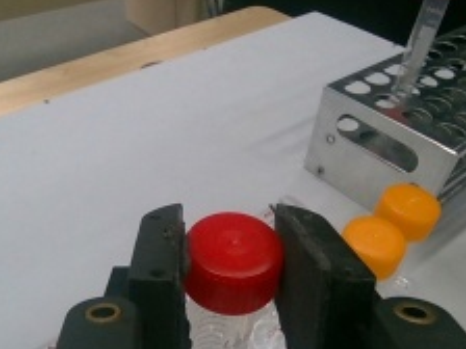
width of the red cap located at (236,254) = 20 mm
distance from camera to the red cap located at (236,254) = 97 mm
